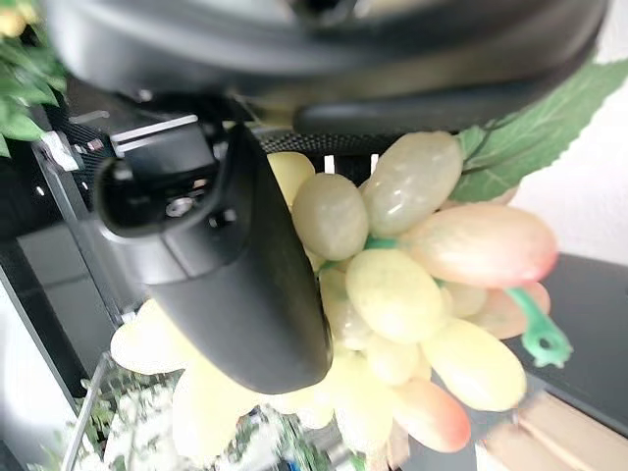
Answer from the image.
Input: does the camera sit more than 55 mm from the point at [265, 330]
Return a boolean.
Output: true
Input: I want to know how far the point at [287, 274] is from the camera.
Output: 71 mm
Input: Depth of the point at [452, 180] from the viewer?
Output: 84 mm
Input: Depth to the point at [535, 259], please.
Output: 78 mm
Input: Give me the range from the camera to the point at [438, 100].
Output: 54 mm
